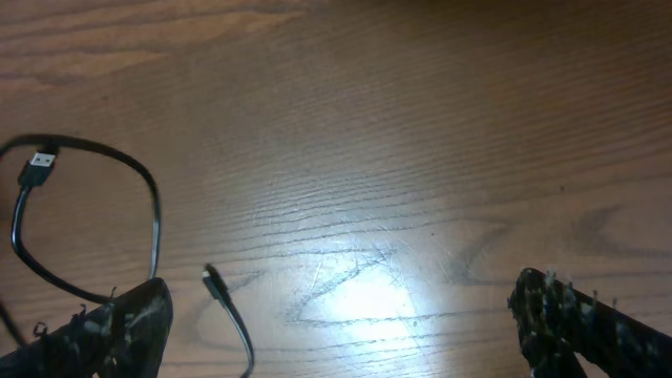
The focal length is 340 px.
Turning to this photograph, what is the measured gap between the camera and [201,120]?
25.3cm

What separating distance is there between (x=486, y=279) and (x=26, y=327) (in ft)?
1.336

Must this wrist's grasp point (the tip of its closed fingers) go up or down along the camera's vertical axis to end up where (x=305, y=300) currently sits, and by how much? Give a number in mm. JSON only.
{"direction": "down", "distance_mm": 59}

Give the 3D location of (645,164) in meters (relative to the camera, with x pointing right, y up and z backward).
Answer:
(0.220, 0.016, -0.237)

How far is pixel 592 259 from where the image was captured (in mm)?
255

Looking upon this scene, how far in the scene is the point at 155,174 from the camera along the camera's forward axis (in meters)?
0.266

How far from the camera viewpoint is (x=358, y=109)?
24.3cm

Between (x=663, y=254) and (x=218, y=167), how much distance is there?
0.338 m

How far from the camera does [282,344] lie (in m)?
0.293

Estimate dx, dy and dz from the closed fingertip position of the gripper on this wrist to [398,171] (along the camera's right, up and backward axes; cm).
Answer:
(4.9, 4.6, -15.7)

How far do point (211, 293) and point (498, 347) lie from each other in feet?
0.796

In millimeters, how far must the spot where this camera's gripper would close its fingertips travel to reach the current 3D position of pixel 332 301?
195

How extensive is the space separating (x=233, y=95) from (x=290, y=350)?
21.6 centimetres

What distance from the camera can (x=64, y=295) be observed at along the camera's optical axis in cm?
29.9

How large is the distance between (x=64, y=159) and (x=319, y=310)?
0.783 feet

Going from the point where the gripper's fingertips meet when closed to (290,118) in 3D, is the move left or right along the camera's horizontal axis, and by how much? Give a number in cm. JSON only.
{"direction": "left", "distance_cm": 3.1}

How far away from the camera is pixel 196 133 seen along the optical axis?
0.256m

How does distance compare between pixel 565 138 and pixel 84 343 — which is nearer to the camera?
pixel 84 343

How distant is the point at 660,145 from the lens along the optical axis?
0.233 metres

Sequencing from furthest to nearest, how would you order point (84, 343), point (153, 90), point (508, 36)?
point (153, 90), point (508, 36), point (84, 343)

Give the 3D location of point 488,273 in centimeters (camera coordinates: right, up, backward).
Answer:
(12.2, -6.7, -26.4)

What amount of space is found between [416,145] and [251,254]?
155mm

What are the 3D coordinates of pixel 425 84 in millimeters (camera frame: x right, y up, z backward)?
(65, 71, -236)

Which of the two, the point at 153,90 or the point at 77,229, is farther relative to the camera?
the point at 77,229

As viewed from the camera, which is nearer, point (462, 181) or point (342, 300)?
point (462, 181)

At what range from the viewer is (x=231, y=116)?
25.1cm

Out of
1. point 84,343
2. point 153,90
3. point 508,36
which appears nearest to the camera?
point 84,343
